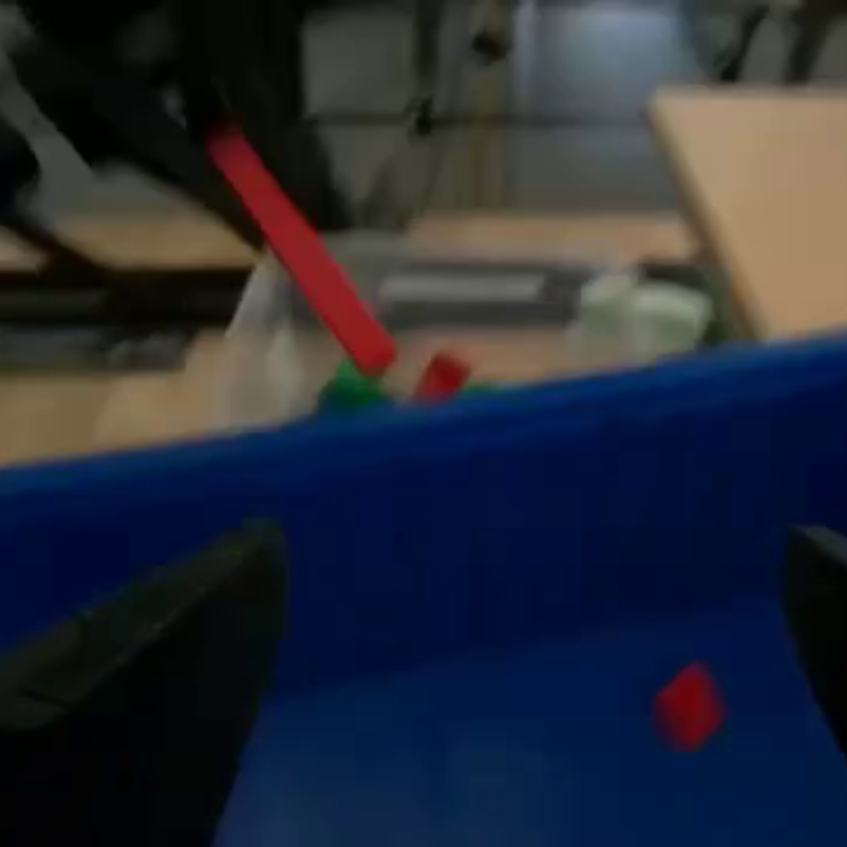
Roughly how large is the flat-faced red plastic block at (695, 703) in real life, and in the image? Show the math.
Real span ≈ 4.2 cm
Opposite edges: (666, 733), (716, 683)
Apparent span = √((716 - 666)² + (733 - 683)²) = 71 px
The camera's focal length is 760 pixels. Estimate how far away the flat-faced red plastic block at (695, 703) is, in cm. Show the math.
Depth = focal length · real span / apparent span = 760 · 4.2 / 71 = 45.0 cm
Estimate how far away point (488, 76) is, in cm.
297.8
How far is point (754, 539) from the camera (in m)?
0.422
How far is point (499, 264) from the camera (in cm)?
65.7
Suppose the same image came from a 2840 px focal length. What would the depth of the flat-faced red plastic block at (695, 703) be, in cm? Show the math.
Depth = focal length · real span / apparent span = 2840 · 4.2 / 71 = 168.0 cm
